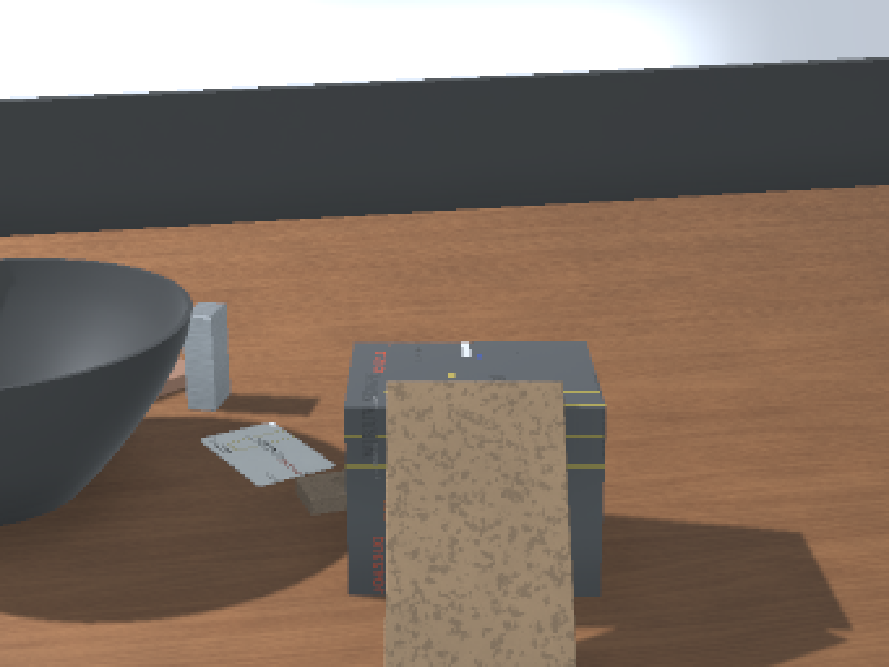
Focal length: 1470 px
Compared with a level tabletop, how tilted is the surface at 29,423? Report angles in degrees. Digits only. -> 65
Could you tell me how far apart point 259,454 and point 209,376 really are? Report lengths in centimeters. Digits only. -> 8.9
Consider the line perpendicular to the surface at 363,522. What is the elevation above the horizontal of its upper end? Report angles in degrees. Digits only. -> 0
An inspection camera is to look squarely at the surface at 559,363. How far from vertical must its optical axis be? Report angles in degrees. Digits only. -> 0
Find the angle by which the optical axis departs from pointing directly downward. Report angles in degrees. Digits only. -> 71
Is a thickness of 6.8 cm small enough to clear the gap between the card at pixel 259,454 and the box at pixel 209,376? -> No
